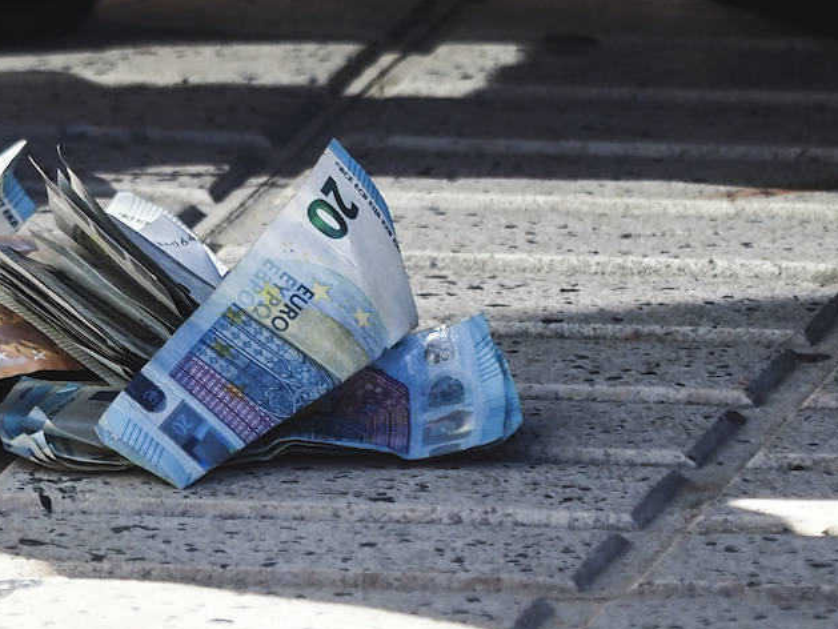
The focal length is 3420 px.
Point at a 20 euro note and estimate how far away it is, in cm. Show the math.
Pixel: (273, 328)
Opposite edges: (141, 464), (388, 211)
Size in the image = √((388 - 141)² + (464 - 211)²) = 354 px
True size ≈ 8.9 cm
Distance from the camera = focal length · true size / size in the image = 3420 · 8.9 / 354 = 86.0 cm
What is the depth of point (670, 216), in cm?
104.9
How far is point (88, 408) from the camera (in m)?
0.87
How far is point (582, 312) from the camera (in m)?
0.97
